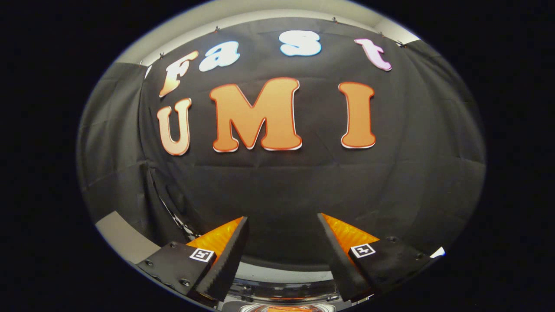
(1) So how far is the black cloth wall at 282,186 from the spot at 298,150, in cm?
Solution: 17.8 cm
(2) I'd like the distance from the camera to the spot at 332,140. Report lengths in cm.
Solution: 50.2 cm
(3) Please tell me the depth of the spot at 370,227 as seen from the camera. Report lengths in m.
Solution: 0.555 m
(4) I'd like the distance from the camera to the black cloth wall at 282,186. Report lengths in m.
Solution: 0.554 m
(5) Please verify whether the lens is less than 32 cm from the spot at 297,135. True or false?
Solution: false
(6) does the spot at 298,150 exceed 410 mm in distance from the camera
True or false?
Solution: true
